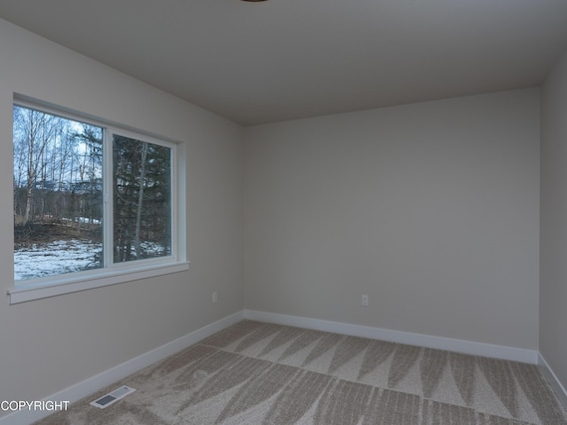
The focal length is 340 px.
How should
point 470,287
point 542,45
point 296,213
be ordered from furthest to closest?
point 296,213 > point 470,287 > point 542,45

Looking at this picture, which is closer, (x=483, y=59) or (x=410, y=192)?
(x=483, y=59)

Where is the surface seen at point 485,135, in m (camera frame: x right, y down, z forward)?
(1.93, -0.73, 3.24)

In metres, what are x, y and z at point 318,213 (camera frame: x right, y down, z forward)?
(0.41, 0.01, 4.00)

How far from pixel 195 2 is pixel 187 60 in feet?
2.38

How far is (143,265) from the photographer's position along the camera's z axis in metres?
3.11

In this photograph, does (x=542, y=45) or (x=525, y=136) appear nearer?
(x=542, y=45)

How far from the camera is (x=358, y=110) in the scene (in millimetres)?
3775

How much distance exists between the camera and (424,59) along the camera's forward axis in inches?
99.7

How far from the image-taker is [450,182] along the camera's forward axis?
11.1 feet

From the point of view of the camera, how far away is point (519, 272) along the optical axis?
10.2 ft

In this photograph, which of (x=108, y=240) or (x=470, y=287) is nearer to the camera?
(x=108, y=240)

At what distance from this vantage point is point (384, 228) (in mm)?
3656

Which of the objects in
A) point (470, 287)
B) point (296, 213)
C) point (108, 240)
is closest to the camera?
point (108, 240)

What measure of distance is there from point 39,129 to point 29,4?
793 millimetres

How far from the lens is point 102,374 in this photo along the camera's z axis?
2552mm

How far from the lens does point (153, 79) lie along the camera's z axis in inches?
113

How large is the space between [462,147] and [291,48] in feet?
6.64

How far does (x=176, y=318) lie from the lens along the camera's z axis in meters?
3.30

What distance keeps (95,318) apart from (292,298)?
2227 mm

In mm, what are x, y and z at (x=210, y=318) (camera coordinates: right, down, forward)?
(-817, 1197, 3783)

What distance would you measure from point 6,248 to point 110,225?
0.80 metres

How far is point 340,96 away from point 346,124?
0.59 m
